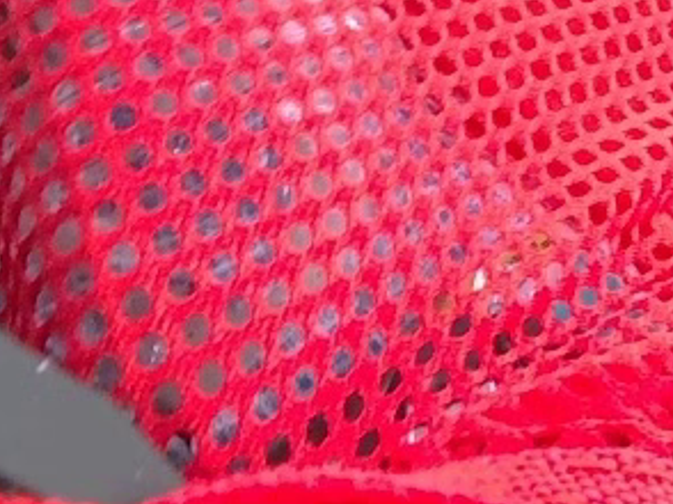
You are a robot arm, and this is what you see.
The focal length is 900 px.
Work out how far pixel (591,10) is from the camera's viewpoint. [inches] Roughly is fine. Digits only. -> 5
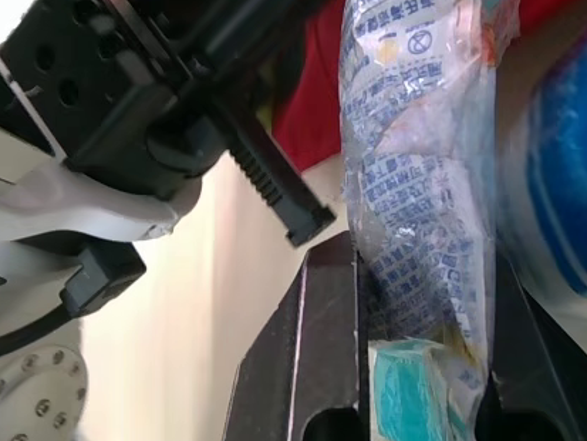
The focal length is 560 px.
Work out how far pixel (57,290) is from the camera's viewpoint. [inches] Roughly is fine. Digits only. -> 7
